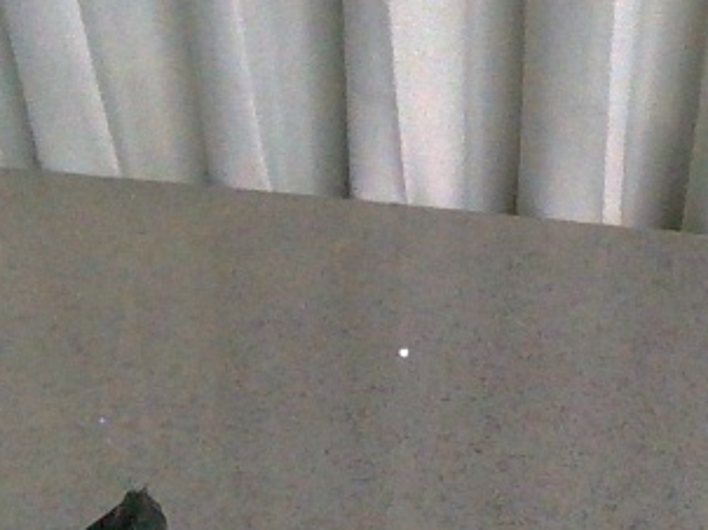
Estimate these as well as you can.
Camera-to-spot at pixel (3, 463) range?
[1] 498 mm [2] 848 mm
1

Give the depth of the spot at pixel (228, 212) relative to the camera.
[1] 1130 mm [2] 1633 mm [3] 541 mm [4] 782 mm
4

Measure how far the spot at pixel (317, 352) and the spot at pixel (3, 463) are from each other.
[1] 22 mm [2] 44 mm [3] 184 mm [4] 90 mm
3

